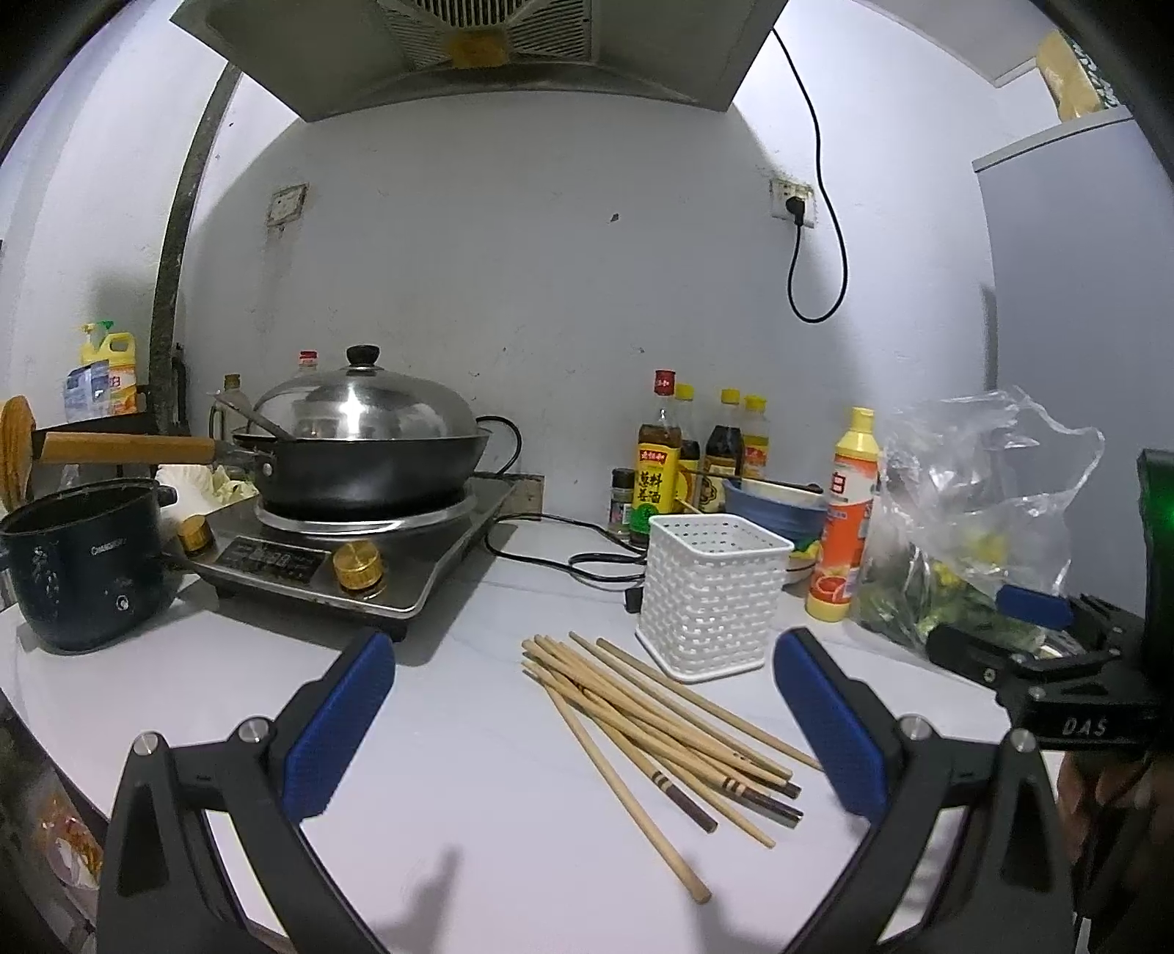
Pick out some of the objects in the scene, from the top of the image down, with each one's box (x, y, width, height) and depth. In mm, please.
- cooking wine bottle: [630, 370, 52, 176], 637 mm
- orange detergent bottle: [806, 407, 74, 215], 413 mm
- black wok: [234, 429, 256, 91], 366 mm
- spice jar: [608, 467, 27, 72], 693 mm
- blue bowl: [723, 478, 104, 72], 515 mm
- white plastic basket: [636, 514, 158, 168], 323 mm
- wooden chopstick: [535, 636, 266, 162], 266 mm
- wooden chopstick: [522, 639, 207, 123], 268 mm
- wooden chopstick: [522, 659, 281, 166], 255 mm
- wooden chopstick: [551, 671, 167, 163], 235 mm
- wooden chopstick: [546, 685, 166, 219], 207 mm

